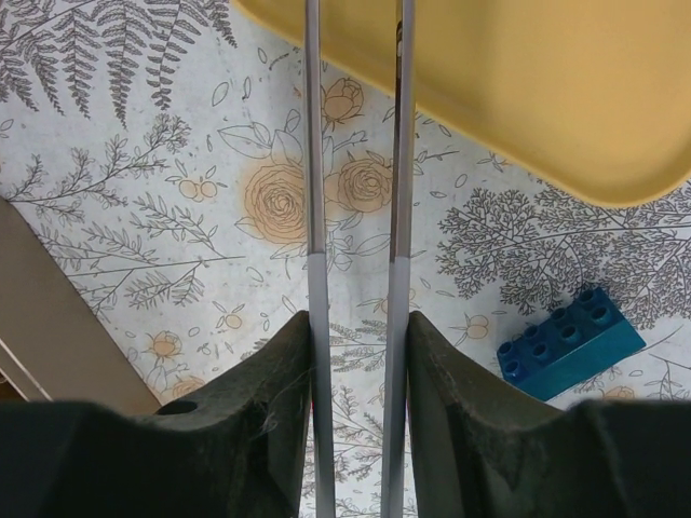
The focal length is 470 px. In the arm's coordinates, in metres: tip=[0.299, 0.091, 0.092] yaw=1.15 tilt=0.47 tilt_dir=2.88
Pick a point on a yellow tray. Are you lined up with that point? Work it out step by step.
Yellow tray: at (600, 86)
Going straight down, the gripper lands at: (376, 229)
Gap right in the image ≈ 0.094 m
Gap up in the image ≈ 0.067 m
Image right, in the arm's axes = (cos(yaw), sin(yaw)) = (cos(1.15), sin(1.15)) = (0.408, 0.913)
Image up, in the arm's axes = (-sin(yaw), cos(yaw)) = (-0.913, 0.408)
Move = gap right · image right + gap up · image up = 0.094 · (0.408, 0.913) + 0.067 · (-0.913, 0.408) = (-0.023, 0.113) m
New position = tip + move = (0.299, 0.091) + (-0.023, 0.113) = (0.276, 0.204) m
Distance to move = √((-0.023)² + 0.113²) = 0.115 m
Lined up (within 0.02 m)? 0.115 ≥ 0.02, so no
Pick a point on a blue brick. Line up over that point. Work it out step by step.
Blue brick: at (568, 348)
Going straight down, the gripper lands at: (376, 229)
Gap right in the image ≈ 0.092 m
Gap up in the image ≈ -0.046 m
Image right, in the arm's axes = (cos(yaw), sin(yaw)) = (cos(1.15), sin(1.15)) = (0.408, 0.913)
Image up, in the arm's axes = (-sin(yaw), cos(yaw)) = (-0.913, 0.408)
Move = gap right · image right + gap up · image up = 0.092 · (0.408, 0.913) + (-0.046) · (-0.913, 0.408) = (0.080, 0.065) m
New position = tip + move = (0.299, 0.091) + (0.080, 0.065) = (0.379, 0.156) m
Distance to move = √(0.080² + 0.065²) = 0.103 m
Lined up before the move (within 0.02 m)? 0.103 ≥ 0.02, so no
